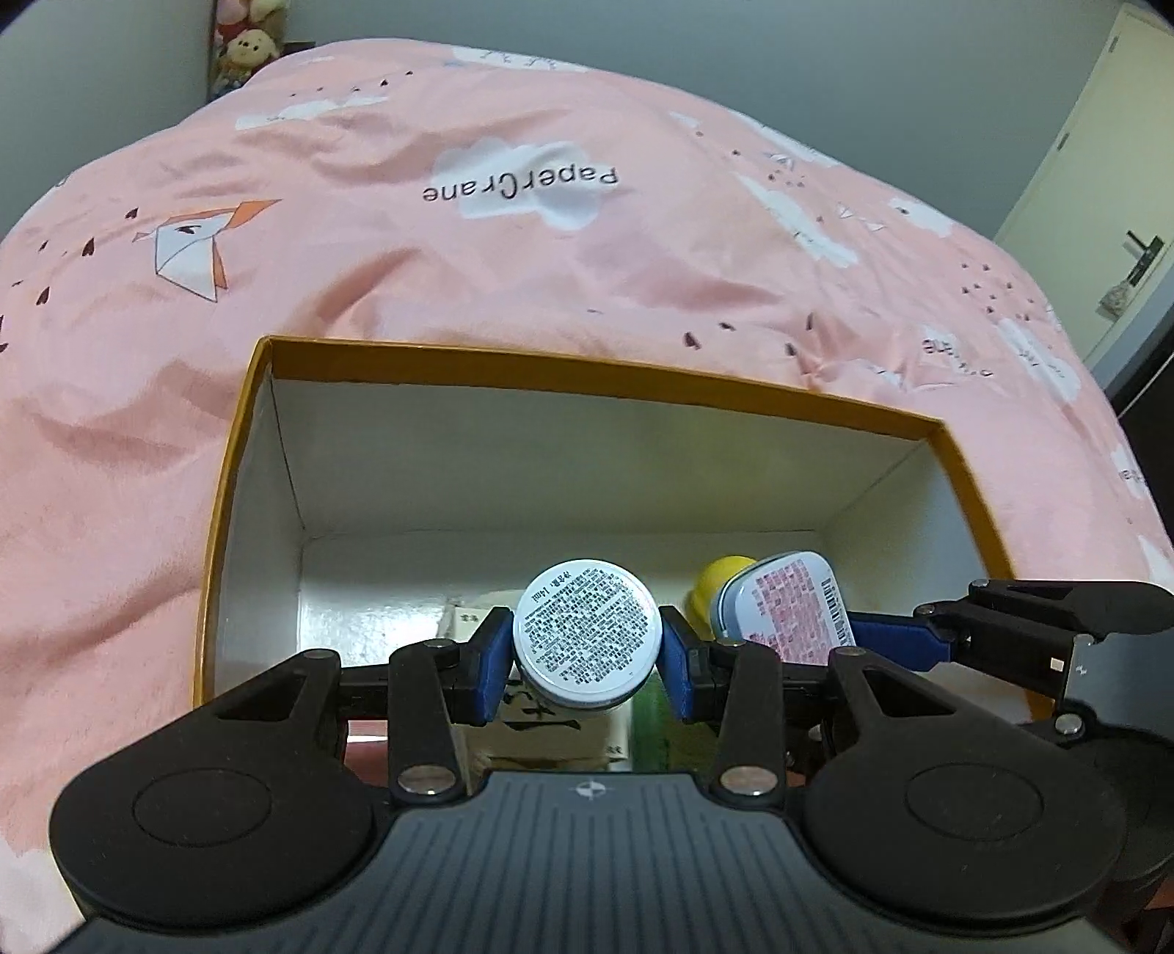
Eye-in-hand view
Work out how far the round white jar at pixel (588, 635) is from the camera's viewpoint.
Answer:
13.1 cm.
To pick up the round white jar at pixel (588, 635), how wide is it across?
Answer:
3.7 cm.
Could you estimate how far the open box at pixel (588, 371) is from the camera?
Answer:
17.0 cm.
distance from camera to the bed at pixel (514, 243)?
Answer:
39.7 cm.
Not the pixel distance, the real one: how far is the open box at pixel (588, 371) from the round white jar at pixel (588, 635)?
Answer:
8.2 cm.
